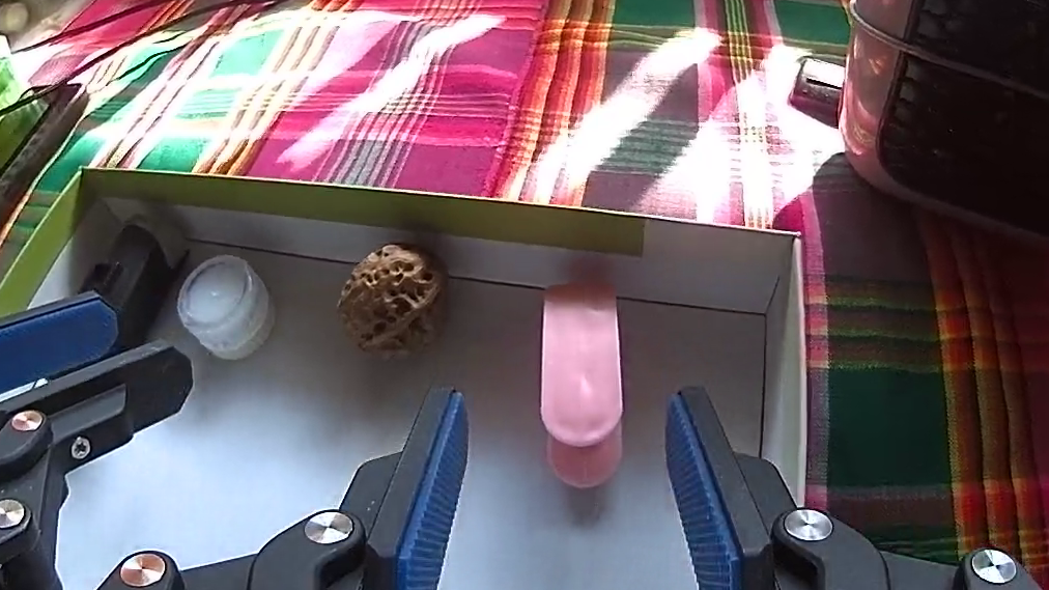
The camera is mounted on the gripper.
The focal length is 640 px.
Give me the width of the walnut located at x=395, y=290, please. Roughly is fine.
Answer:
About 1 in.
What's the camera depth reading for the pink clip located at x=578, y=314? Roughly is fine.
Answer:
Its depth is about 6 in.
More than 1.2 in wide: is that true of the pink clip located at x=578, y=314?
Answer:
No.
